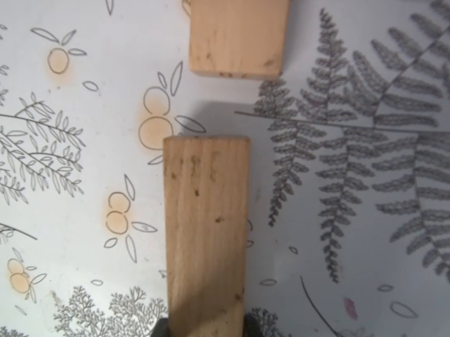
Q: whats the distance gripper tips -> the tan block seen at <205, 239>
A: 3.9 cm
